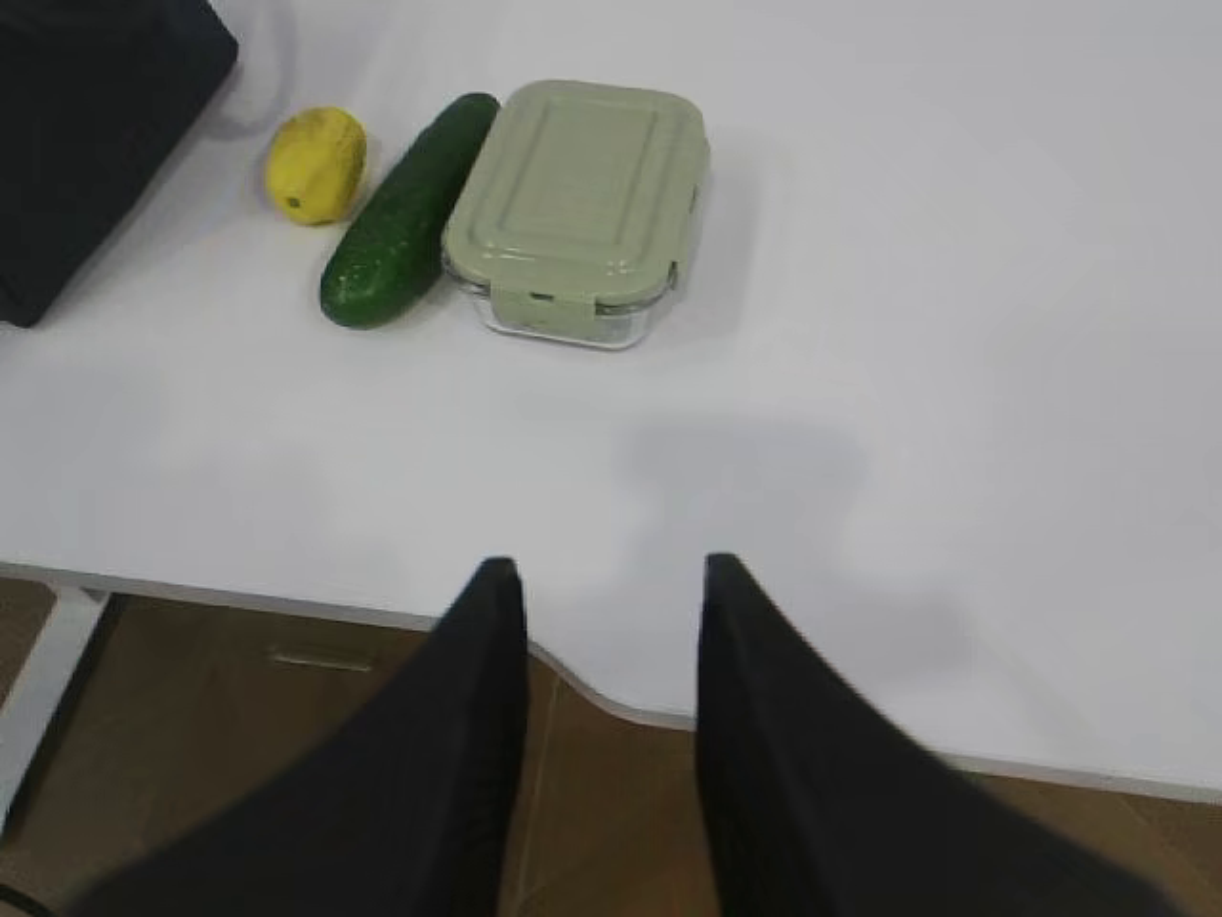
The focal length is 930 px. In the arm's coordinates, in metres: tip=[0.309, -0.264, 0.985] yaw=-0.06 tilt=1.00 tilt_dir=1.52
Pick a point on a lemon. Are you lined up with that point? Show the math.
Lemon: pixel (316, 167)
Where the gripper would land if lowered straight down: (604, 871)
Error right in the image ≈ -0.138 m
Error up in the image ≈ 0.317 m
Image right, in the arm's axes = (cos(yaw), sin(yaw)) = (cos(-0.06), sin(-0.06)) = (0.998, -0.060)
Image up, in the arm's axes = (-sin(yaw), cos(yaw)) = (0.060, 0.998)
Move = error right × image right + error up × image up = -0.138 × (0.998, -0.060) + 0.317 × (0.060, 0.998) = (-0.119, 0.325) m
Target = tip + move = (0.309, -0.264) + (-0.119, 0.325) = (0.190, 0.061) m
Distance to move = √((-0.119)² + 0.325²) = 0.346 m
Lined up (within 0.02 m)? 0.346 ≥ 0.02, so no
